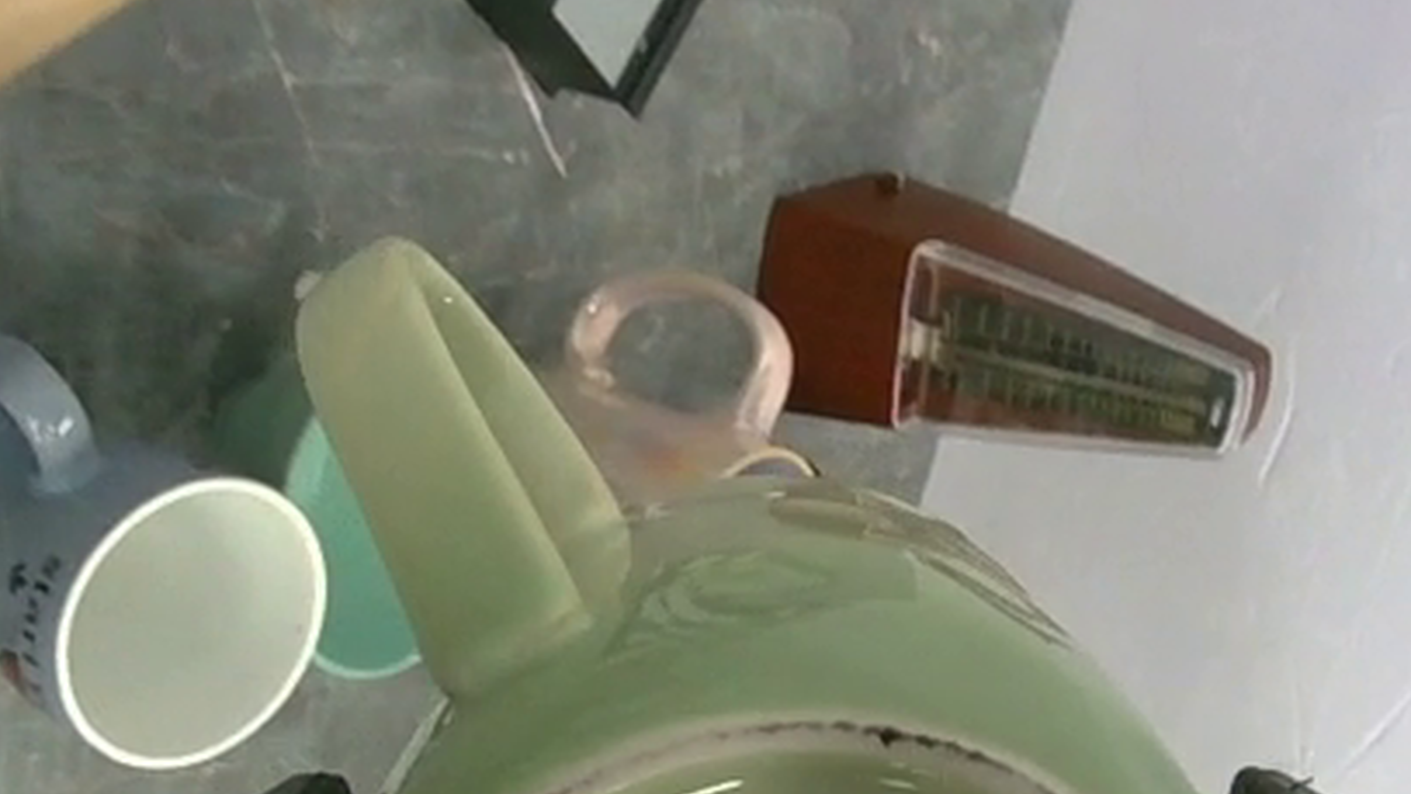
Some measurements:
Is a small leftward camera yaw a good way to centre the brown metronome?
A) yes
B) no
B)
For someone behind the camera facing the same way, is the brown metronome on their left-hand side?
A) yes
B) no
B)
